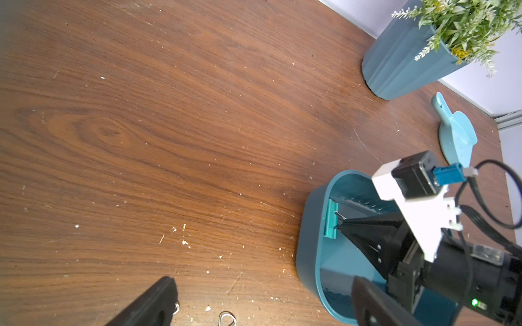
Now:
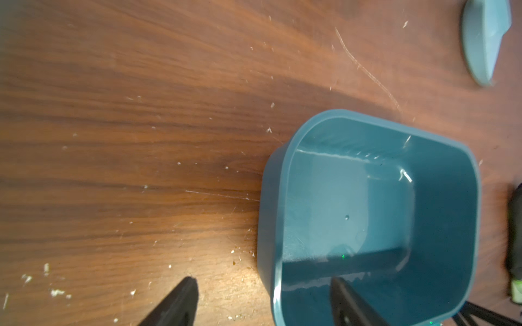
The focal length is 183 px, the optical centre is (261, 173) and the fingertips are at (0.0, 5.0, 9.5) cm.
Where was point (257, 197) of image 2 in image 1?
[299, 217]
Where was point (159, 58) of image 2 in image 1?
[260, 130]
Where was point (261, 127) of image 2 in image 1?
[306, 174]
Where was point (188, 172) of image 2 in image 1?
[263, 191]
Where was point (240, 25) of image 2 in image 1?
[301, 120]
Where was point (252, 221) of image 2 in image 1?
[294, 231]
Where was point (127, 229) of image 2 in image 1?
[226, 216]
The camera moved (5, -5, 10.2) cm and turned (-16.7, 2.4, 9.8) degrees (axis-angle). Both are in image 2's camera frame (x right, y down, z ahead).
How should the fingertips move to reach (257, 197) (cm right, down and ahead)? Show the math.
Same point in image 1: (299, 217)
Lens distortion: small, but non-square pixels can throw off triangulation
Depth ≈ 17.5 cm
Right of the camera ≈ -0.4 cm
Down from the camera ≈ 2.1 cm
Offset = (right, down, depth) - fingertips = (-0.4, 2.1, 17.5) - (0.0, 5.0, 9.5) = (-0.4, -2.9, 8.0) cm
Between the fingers? no
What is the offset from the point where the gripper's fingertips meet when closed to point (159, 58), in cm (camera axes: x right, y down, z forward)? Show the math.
Same point in image 1: (260, 130)
Lens distortion: small
Corrected for the turn = (260, 130) rotated by (16.7, -2.4, -9.8) degrees = (239, 69)
Disparity in x = 239 - 159 = 80 px
Pixels from centre = 239 - 261 = -22 px
Depth = (focal length · move right - pixels from centre · move ahead) / disparity = (183 · 5 - (-22) · 10.2) / 80 = (915 - (-224.4)) / 80 = 1139.4 / 80 = 14.2 cm
Right of the camera ≈ -7.9 cm
Down from the camera ≈ -8.4 cm
Offset = (right, down, depth) - fingertips = (-7.9, -8.4, 14.2) - (0.0, 5.0, 9.5) = (-7.9, -13.4, 4.7) cm
Between the fingers? no
